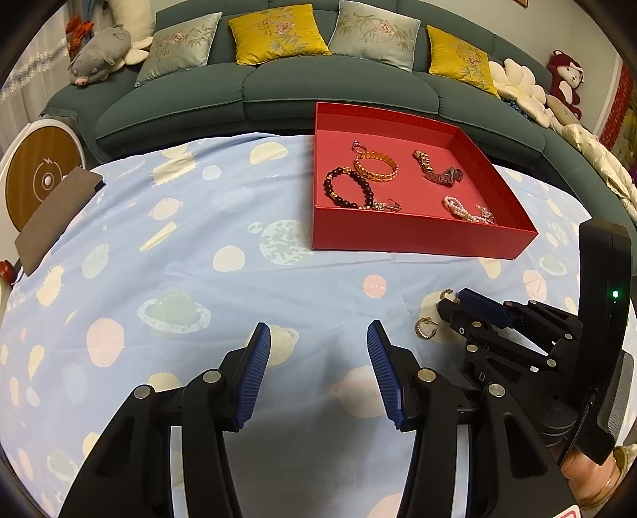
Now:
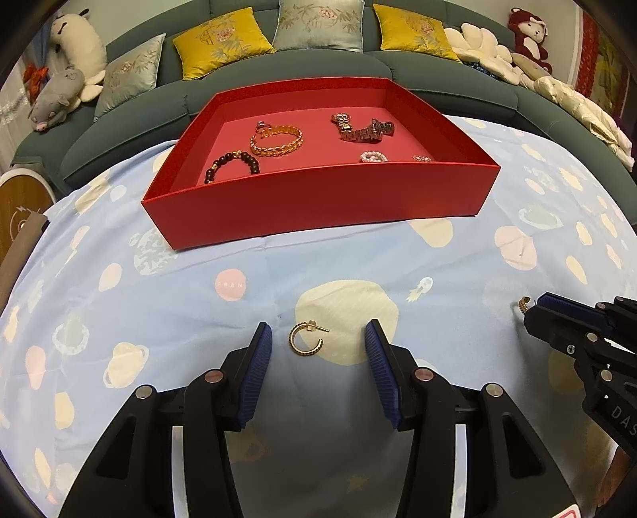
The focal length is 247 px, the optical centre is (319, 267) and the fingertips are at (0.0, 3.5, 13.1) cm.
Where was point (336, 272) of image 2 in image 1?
[440, 285]
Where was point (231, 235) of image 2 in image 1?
[363, 246]
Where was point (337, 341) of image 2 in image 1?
[443, 331]
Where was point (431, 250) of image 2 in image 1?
[489, 280]
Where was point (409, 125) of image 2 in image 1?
[471, 174]
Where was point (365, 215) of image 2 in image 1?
[451, 250]
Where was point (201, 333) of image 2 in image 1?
[349, 321]
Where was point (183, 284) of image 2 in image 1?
[329, 280]
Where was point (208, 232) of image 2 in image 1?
[346, 241]
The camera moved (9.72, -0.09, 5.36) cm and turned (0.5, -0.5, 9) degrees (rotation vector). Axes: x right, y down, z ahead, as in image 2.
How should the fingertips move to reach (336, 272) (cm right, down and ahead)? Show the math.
Same point in image 1: (440, 285)
Lens distortion: too large to triangulate
Estimated depth ≈ 14.2 cm
Right of the camera = (x - centre x) * depth / focal length = (336 - 319) * 14.2 / 247 = 1.0 cm
Down from the camera = (y - centre y) * depth / focal length = (272 - 267) * 14.2 / 247 = 0.3 cm
From the fingertips = (right, down, depth) - fingertips = (1.0, 0.3, 14.2) - (0.0, 3.5, 13.1) = (1.0, -3.2, 1.1) cm
Between the fingers? no
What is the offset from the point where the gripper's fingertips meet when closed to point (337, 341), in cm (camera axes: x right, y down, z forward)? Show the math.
Same point in image 1: (443, 331)
Lens distortion: too large to triangulate
Estimated depth ≈ 12.0 cm
Right of the camera = (x - centre x) * depth / focal length = (337 - 319) * 12.0 / 247 = 0.9 cm
Down from the camera = (y - centre y) * depth / focal length = (341 - 267) * 12.0 / 247 = 3.6 cm
From the fingertips = (right, down, depth) - fingertips = (0.9, 3.6, 12.0) - (0.0, 3.5, 13.1) = (0.9, 0.1, -1.1) cm
Between the fingers? yes
